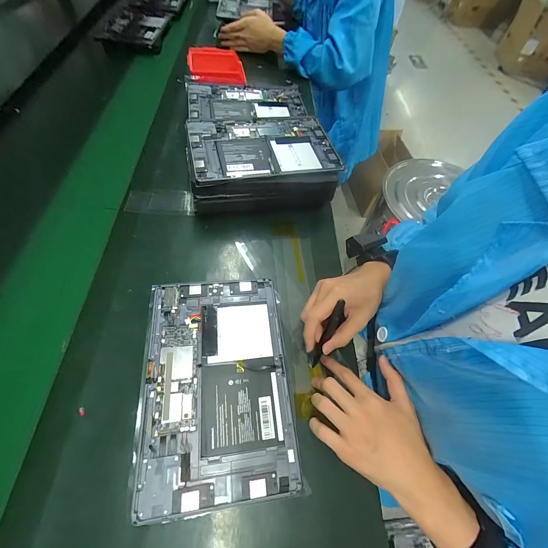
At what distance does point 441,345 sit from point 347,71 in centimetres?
84.7

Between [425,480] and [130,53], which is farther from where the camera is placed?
[130,53]

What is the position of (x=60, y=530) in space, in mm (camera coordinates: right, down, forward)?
(-210, 253, 258)

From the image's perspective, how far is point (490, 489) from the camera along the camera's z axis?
0.690 ft

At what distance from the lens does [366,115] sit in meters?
1.039

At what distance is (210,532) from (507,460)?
280 millimetres

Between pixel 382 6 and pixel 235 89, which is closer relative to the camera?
pixel 235 89

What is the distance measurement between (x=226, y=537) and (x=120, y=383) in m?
0.204

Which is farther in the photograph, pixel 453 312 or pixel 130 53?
pixel 130 53

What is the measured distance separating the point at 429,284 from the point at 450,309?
0.118ft

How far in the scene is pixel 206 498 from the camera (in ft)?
0.856

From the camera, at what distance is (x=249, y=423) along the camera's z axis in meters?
0.298

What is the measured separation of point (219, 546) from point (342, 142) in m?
1.175

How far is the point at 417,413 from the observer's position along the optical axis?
300 millimetres

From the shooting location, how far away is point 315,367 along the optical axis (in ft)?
1.190

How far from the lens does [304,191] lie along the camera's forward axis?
0.454 meters

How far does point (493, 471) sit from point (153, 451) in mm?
310

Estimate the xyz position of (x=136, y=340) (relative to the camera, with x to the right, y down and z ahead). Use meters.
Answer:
(-0.187, 0.089, 0.354)

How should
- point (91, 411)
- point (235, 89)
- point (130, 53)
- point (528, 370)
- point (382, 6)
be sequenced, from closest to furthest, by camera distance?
point (528, 370)
point (91, 411)
point (235, 89)
point (382, 6)
point (130, 53)

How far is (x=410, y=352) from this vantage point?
288mm

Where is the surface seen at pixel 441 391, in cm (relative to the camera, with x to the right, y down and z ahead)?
(16.4, 11.5, 25.6)

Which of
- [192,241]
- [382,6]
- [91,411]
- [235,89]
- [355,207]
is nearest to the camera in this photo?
[91,411]

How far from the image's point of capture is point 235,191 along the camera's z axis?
429 millimetres
